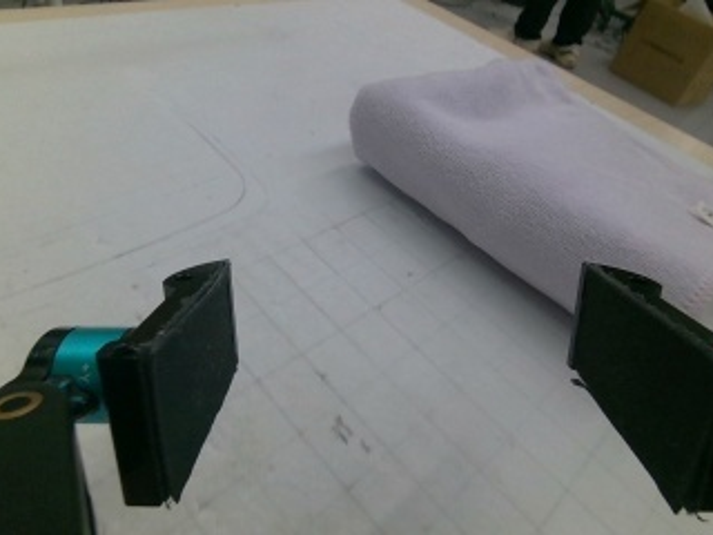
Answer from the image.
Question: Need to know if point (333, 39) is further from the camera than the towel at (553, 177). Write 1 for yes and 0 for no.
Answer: 1

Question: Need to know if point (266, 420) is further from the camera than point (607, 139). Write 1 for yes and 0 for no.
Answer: 0

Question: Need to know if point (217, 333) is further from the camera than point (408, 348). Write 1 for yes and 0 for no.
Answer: 0

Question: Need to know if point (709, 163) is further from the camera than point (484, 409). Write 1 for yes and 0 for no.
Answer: 1

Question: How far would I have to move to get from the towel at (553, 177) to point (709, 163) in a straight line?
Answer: about 31.1 cm

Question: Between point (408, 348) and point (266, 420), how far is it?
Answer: about 6.3 cm

